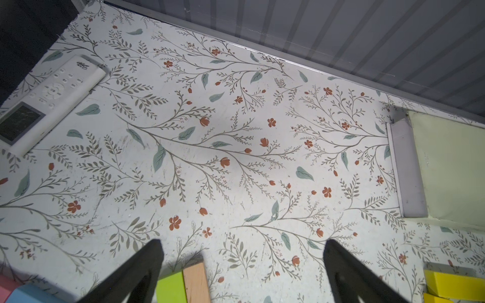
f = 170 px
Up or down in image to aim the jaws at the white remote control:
Up
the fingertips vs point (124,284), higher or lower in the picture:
Higher
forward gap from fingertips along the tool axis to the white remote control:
18.2 centimeters
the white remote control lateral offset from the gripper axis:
Left by 26.7 centimeters
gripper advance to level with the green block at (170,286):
4.6 centimeters
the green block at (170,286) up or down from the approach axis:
Down
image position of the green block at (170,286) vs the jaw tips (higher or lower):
Lower
